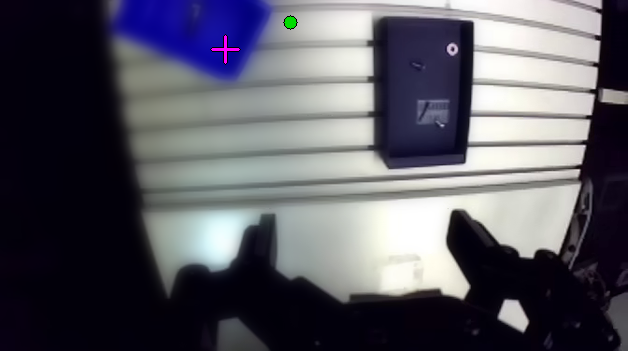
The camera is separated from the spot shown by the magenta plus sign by 44.3 cm.
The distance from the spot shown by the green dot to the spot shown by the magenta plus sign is 9.1 cm.
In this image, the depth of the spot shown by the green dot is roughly 43.4 cm.
